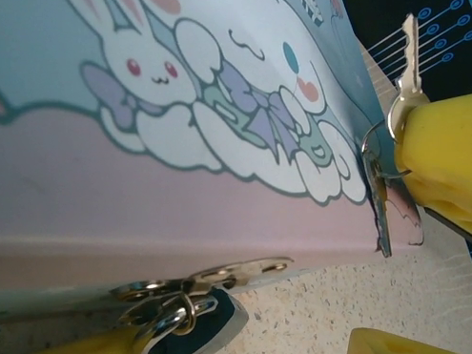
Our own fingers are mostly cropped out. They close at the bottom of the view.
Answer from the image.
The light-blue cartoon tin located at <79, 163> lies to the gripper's left.
